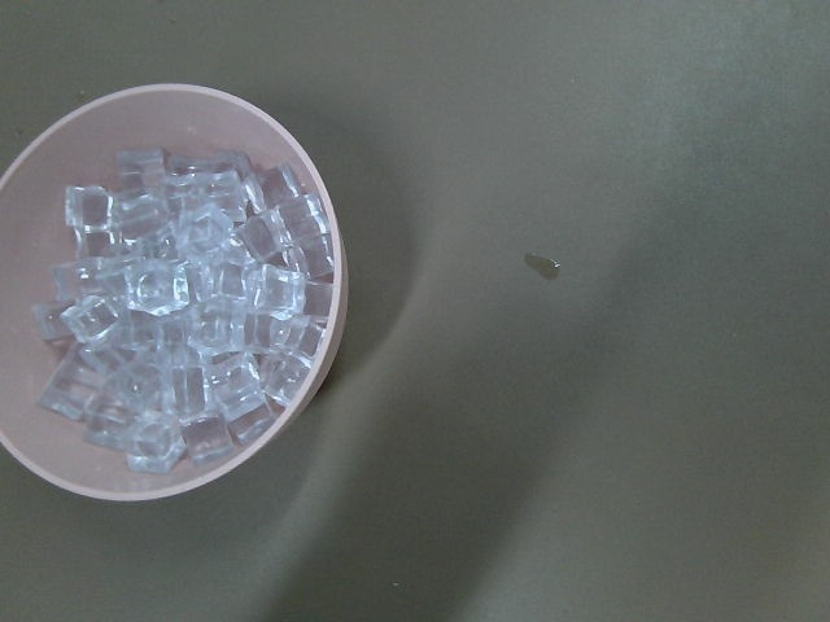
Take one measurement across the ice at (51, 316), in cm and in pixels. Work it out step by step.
True size: about 2.1 cm
Edges: (51, 302), (52, 340)
Size in pixels = sqrt((52 - 51)^2 + (340 - 302)^2) = 38 px
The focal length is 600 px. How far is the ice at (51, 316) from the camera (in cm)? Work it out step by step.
Depth = focal length * true size / size in pixels = 600 * 2.1 / 38 = 33.2 cm
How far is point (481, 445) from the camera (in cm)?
33.6
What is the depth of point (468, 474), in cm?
33.5
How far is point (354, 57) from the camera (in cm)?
39.0
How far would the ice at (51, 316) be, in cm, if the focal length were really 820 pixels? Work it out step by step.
Depth = focal length * true size / size in pixels = 820 * 2.1 / 38 = 45.3 cm
